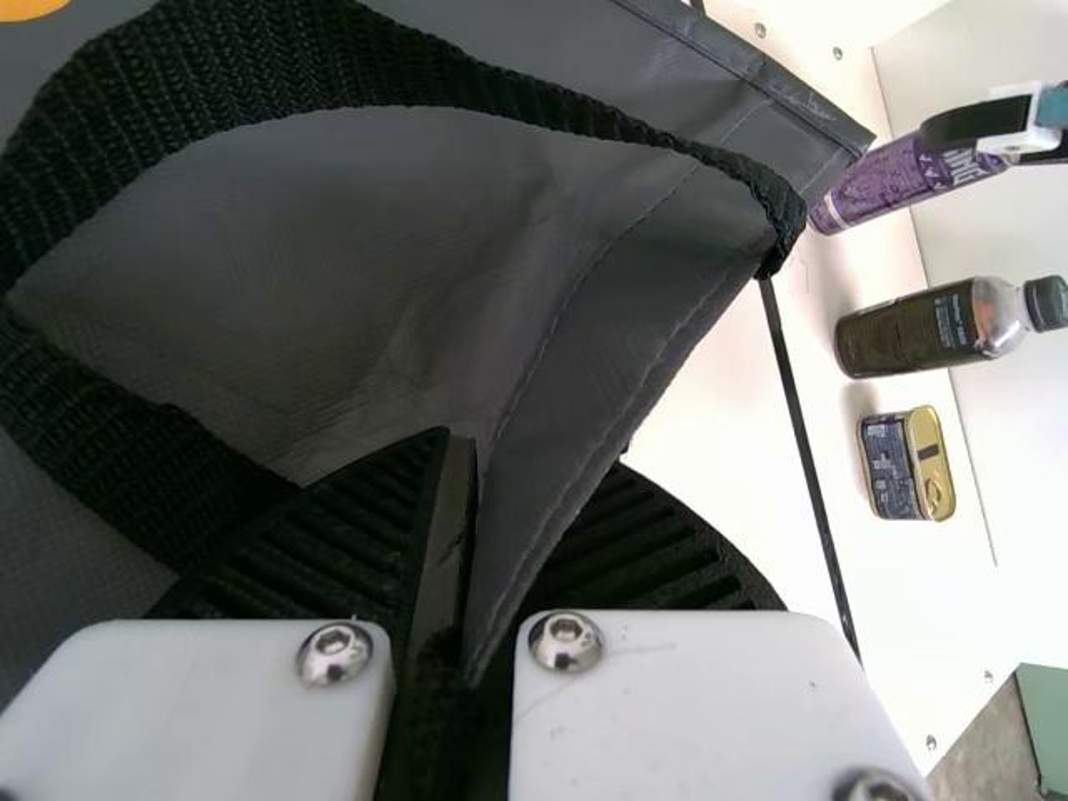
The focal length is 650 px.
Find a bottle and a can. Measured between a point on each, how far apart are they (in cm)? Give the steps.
Bottle: pixel (977, 317), depth ≈ 49.0 cm
Can: pixel (903, 446), depth ≈ 55.0 cm
Offset across the image ≈ 10.5 cm
Depth offset = 55.0 - 49.0 = 6.0 cm
Total distance = sqrt(offset across the image^2 + depth offset^2) = sqrt(10.5^2 + 6.0^2) = 12.1 cm
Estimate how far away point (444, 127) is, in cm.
22.4
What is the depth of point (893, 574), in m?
0.581
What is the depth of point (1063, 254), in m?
0.614
